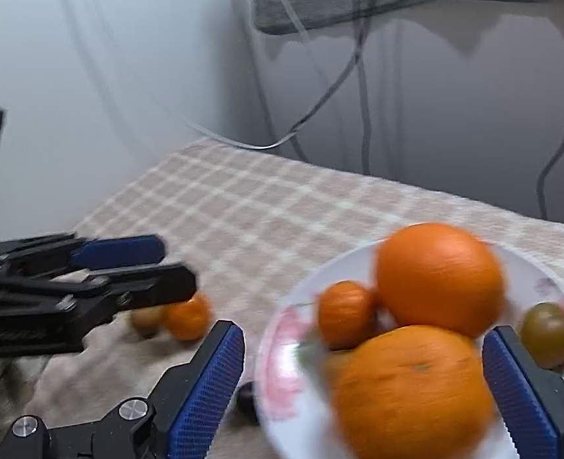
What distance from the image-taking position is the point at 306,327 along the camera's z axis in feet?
0.771

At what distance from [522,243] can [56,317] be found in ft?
0.969

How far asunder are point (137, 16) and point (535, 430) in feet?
1.902

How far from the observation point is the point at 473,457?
0.495ft

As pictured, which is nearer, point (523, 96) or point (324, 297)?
point (324, 297)

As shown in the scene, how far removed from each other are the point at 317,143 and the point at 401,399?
0.537 m

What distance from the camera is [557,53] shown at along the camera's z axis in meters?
0.303

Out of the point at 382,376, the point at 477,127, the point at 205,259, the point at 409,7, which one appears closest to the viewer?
the point at 382,376

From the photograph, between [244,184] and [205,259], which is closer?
[205,259]

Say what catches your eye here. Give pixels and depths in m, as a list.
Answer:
- crowded plate [291,335]: 0.230 m

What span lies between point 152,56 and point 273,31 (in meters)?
0.177

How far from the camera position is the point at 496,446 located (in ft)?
0.494

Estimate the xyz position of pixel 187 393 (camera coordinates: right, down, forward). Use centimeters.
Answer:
(-2.3, 3.7, 8.6)

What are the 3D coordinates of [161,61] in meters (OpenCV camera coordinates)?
(-0.179, -0.231, 0.519)

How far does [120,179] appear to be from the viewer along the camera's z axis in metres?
0.527

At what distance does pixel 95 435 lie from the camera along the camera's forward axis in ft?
0.230

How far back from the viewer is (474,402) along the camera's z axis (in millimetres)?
139

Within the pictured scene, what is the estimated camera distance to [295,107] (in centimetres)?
62.5
